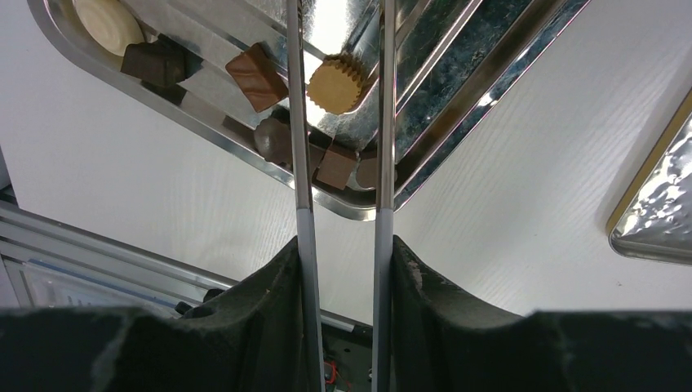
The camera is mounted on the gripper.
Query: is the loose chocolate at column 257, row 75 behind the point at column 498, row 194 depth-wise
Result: No.
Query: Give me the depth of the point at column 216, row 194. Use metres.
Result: Around 0.277 m.
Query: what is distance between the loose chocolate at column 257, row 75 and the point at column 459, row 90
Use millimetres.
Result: Approximately 117 mm.
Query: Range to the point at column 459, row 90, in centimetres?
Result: Around 20.5 cm.
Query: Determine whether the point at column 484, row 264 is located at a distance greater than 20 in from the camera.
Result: No.
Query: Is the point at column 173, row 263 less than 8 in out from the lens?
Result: No.
